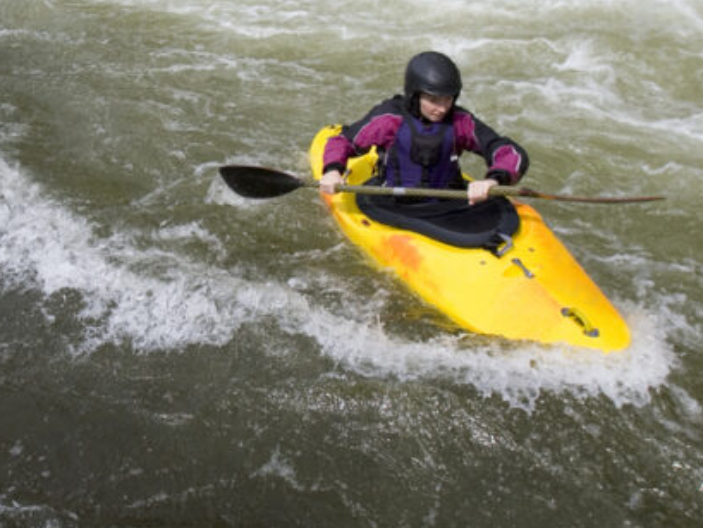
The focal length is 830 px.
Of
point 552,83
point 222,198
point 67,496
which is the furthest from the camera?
point 552,83

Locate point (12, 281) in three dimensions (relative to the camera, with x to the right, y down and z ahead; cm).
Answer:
(-159, 8, 369)

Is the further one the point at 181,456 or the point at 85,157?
the point at 85,157

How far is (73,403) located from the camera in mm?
3121

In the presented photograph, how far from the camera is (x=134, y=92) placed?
212 inches

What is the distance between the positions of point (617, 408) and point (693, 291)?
88 centimetres

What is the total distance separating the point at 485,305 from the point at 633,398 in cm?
62

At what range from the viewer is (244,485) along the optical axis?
287 centimetres

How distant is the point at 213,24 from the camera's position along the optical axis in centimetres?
637

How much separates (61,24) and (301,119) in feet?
8.31

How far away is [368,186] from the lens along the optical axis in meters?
3.93

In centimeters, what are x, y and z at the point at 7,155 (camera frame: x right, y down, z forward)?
(-205, -65, 464)

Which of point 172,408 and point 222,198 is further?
point 222,198

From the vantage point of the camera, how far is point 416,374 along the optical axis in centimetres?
341

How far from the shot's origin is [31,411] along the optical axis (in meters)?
3.07

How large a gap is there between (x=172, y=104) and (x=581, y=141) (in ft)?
8.35

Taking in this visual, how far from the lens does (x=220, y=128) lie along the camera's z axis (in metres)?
5.07

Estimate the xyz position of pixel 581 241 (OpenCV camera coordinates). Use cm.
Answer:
(110, -13, 425)

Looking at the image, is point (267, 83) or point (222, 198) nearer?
point (222, 198)

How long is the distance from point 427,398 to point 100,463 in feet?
4.09

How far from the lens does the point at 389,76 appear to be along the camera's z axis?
571cm

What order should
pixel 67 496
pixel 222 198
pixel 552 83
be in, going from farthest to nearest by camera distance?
pixel 552 83 > pixel 222 198 > pixel 67 496

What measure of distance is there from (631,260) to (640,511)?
4.88ft
